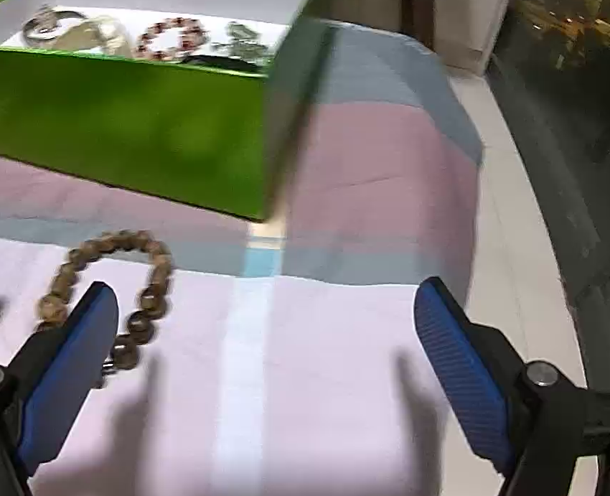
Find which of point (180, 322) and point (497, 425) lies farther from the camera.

point (180, 322)

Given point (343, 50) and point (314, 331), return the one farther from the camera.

point (343, 50)

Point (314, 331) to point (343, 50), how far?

21.4 centimetres

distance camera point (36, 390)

7.0 centimetres

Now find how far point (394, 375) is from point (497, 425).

8.4 centimetres

